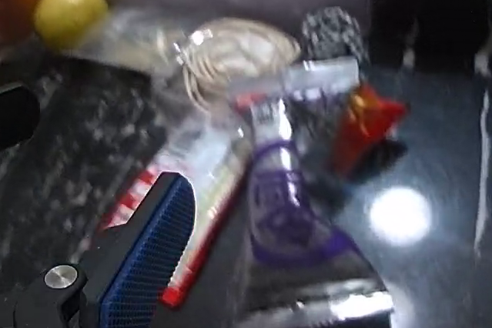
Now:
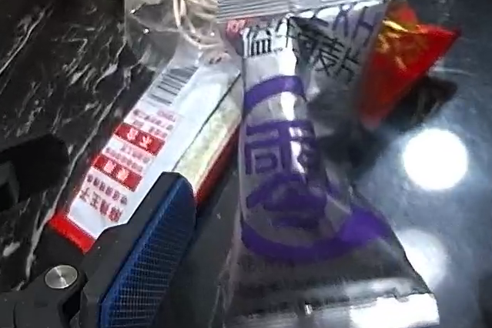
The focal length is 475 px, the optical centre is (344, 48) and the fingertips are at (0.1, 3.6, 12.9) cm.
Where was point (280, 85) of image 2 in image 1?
[280, 145]
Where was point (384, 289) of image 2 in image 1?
[355, 287]
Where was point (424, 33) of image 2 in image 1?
[382, 106]
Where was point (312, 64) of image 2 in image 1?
[302, 131]
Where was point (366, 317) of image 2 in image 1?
[342, 308]
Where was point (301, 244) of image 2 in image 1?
[295, 255]
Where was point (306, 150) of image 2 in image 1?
[298, 190]
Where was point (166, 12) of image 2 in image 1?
[177, 84]
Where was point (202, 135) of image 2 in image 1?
[213, 181]
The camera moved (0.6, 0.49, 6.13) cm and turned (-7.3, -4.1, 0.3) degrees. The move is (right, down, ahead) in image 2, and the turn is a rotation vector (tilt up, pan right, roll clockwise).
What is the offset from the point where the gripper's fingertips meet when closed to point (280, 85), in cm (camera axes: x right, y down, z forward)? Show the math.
Same point in image 1: (280, 145)
Lens distortion: small
Without the rotation = (280, 145) rotated by (7.3, 4.1, -0.3) degrees = (316, 83)
Shift in x = 316 - 280 = 36 px
Pixels from centre = 316 - 344 = -28 px
Depth = (focal length * move right - pixels from centre * move ahead) / shift = (475 * 0.6 - (-28) * 6.13) / 36 = (285 - (-171.64)) / 36 = 456.64 / 36 = 12.7 cm
Right of the camera = (x - centre x) * depth / focal length = (280 - 344) * 12.7 / 475 = -1.7 cm
Down from the camera = (y - centre y) * depth / focal length = (85 - 48) * 12.7 / 475 = 1.0 cm
Offset = (right, down, depth) - fingertips = (-1.7, 1.0, 12.7) - (0.1, 3.6, 12.9) = (-1.8, -2.6, -0.2) cm
Would the fingertips close on that exact spot? no
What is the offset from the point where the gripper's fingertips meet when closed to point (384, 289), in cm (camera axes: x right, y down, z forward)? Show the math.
Same point in image 1: (355, 287)
Lens distortion: too large to triangulate
Estimated depth ≈ 12.1 cm
Right of the camera ≈ 1.1 cm
Down from the camera ≈ 6.8 cm
Offset = (right, down, depth) - fingertips = (1.1, 6.8, 12.1) - (0.1, 3.6, 12.9) = (1.0, 3.2, -0.8) cm
Would the fingertips close on that exact spot? no
